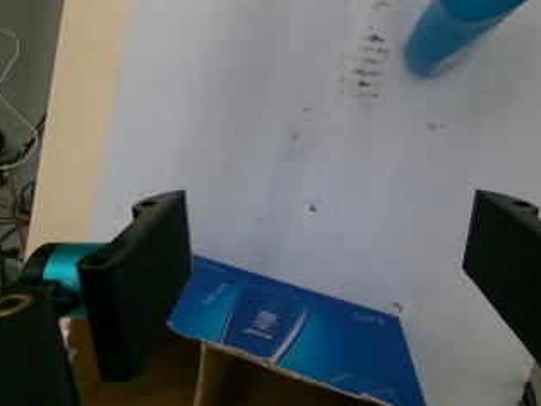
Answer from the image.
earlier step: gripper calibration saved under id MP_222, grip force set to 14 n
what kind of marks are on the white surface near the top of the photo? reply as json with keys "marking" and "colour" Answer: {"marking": "smudges and specks", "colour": "dark"}
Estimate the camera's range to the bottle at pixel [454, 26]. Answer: 9.0 in
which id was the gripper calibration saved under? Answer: the gripper calibration was saved under MP_222.
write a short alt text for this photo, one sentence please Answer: a gripper's two black fingers reach over a scuffed white tabletop with an open cardboard box below.
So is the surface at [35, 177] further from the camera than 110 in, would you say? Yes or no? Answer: no
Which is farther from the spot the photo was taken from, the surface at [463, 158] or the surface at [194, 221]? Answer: the surface at [194, 221]
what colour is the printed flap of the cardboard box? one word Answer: blue
